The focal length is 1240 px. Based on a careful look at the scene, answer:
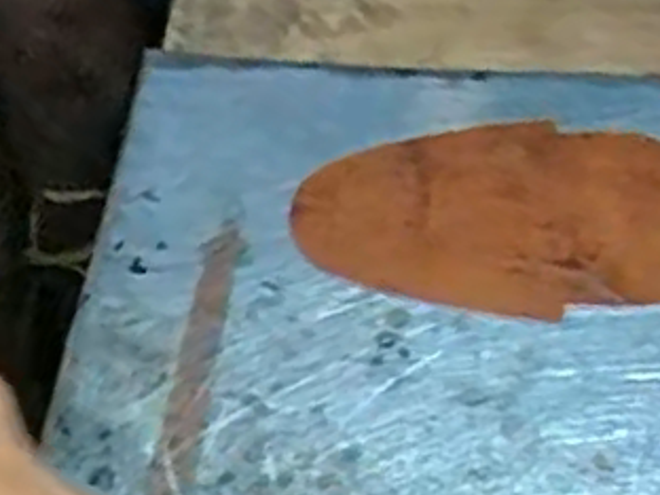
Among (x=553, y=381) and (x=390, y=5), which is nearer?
(x=553, y=381)

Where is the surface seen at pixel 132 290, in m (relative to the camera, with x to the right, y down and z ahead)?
(-0.082, 0.018, 0.512)

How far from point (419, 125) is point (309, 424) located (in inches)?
6.51

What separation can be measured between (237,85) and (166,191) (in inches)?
2.67

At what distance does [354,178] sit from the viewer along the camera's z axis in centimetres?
54.3

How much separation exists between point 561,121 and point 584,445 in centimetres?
16.9

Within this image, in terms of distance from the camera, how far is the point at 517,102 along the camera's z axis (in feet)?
1.852

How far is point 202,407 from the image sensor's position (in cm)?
47.2

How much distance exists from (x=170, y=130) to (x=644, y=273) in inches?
8.65

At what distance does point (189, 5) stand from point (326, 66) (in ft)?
0.297

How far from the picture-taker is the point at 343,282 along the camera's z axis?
0.511 meters

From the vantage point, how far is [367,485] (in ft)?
1.461

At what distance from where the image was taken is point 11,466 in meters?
0.356

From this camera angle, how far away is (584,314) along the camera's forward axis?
1.606 feet

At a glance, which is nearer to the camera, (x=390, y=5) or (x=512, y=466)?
(x=512, y=466)

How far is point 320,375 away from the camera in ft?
1.572

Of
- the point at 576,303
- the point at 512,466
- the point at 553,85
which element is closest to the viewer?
the point at 512,466

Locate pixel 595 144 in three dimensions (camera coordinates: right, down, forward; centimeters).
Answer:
(11.5, -4.4, 53.6)

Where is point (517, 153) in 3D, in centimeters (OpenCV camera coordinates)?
(8.2, -4.1, 54.3)

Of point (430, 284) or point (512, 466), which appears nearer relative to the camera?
point (512, 466)

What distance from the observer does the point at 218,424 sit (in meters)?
0.466

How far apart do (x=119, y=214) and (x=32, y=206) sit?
0.533 m

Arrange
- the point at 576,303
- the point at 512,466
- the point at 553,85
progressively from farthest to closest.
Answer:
the point at 553,85, the point at 576,303, the point at 512,466
